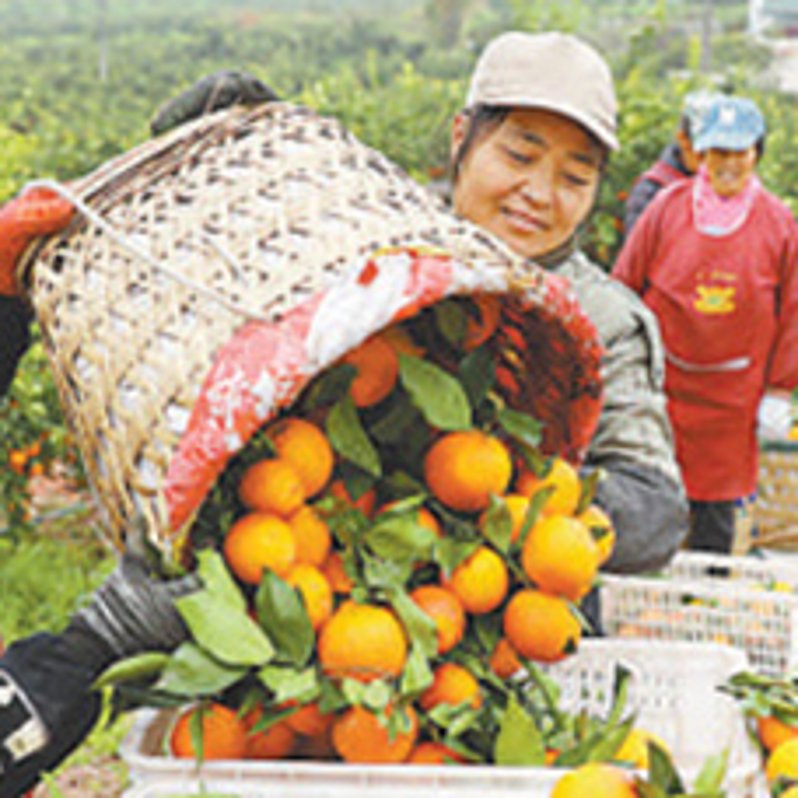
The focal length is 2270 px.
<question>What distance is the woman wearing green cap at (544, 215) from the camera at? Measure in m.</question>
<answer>2.640 meters</answer>
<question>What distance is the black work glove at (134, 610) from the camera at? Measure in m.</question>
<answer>1.946 meters</answer>
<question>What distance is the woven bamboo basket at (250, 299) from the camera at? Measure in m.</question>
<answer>1.929 meters</answer>
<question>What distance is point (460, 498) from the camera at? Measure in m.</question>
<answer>2.147 meters</answer>
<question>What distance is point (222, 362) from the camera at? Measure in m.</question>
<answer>1.892 meters</answer>
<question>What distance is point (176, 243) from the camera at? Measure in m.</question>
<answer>2.006 meters</answer>
